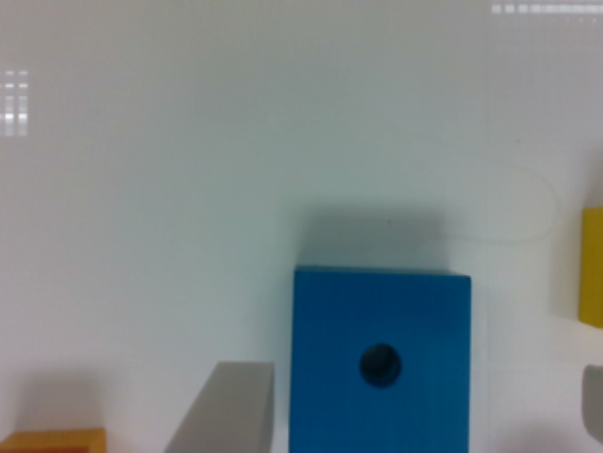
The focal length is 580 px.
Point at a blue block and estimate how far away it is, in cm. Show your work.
Position in the image: (406, 402)
Endpoints: (293, 360), (470, 360)
Span in the image = 470 - 293 = 177 px
Actual span ≈ 6.8 cm
Depth = focal length · actual span / span in the image = 580 · 6.8 / 177 = 22.3 cm
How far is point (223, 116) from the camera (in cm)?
25.1
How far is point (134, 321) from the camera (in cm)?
24.9
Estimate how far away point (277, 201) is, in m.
0.251
